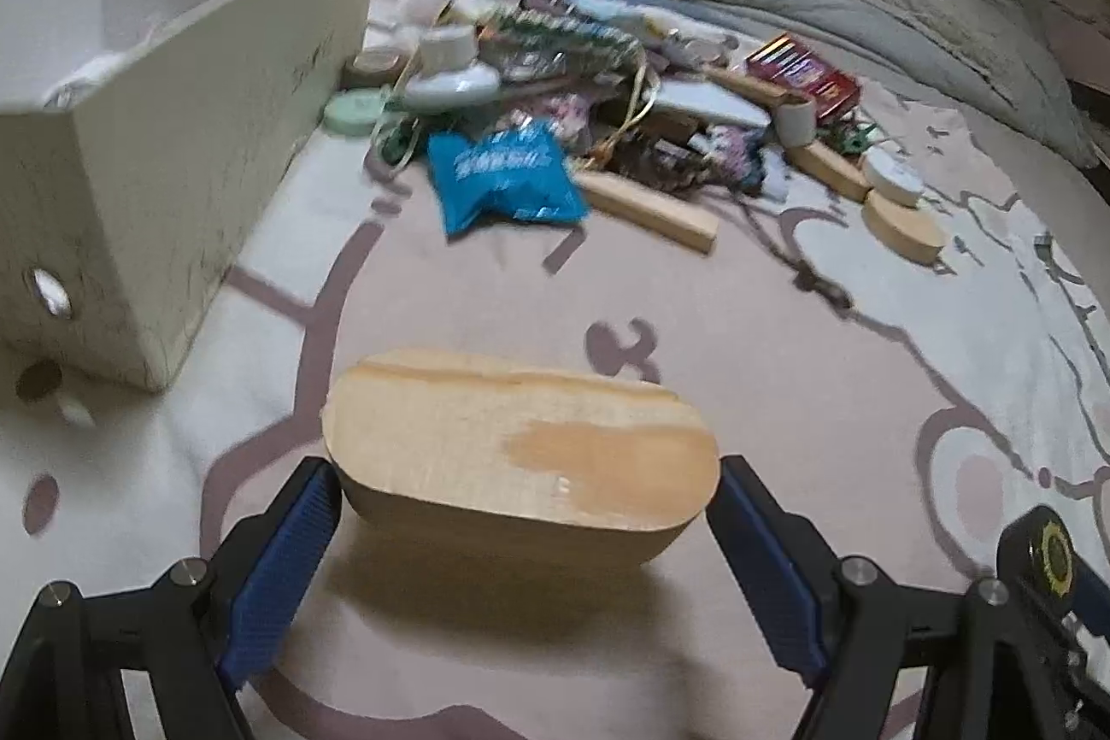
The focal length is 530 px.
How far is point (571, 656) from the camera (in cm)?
11.8
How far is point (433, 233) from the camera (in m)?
0.222
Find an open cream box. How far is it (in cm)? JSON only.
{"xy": [95, 183], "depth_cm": 9.4}
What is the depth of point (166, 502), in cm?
12.6
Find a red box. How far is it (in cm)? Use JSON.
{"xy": [800, 72], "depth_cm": 34.6}
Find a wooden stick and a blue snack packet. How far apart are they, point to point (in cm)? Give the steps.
Wooden stick: at (652, 213), depth ≈ 24.0 cm
Blue snack packet: at (502, 173), depth ≈ 23.2 cm
Offset in the image plane ≈ 7.3 cm
Depth offset = 24.0 - 23.2 = 0.8 cm
Total distance = √(offset in the image plane² + depth offset²) = √(7.3² + 0.8²) = 7.3 cm
